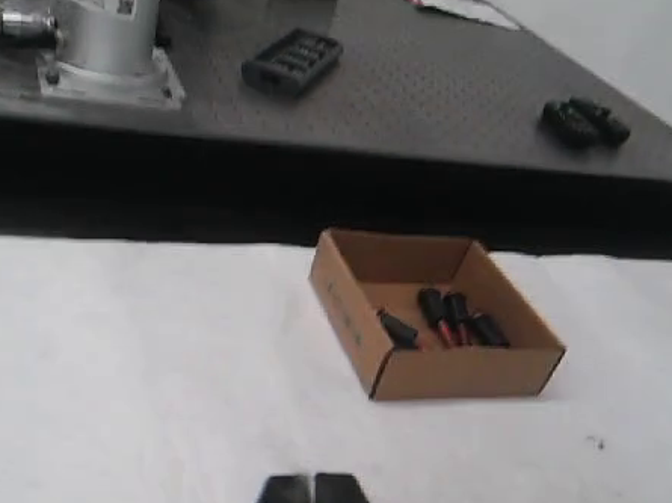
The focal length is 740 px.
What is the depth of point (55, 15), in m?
0.761
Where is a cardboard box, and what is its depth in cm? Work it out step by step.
Location: (470, 373)
Endpoints: (327, 311), (549, 329)
Span in pixels = sqrt((549 - 327)**2 + (329 - 311)**2) = 223 px
Physical span ~ 17.0 cm
Depth = focal length * physical span / span in pixels = 740 * 17.0 / 223 = 56.4 cm
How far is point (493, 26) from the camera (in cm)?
134.4
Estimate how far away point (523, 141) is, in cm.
87.3
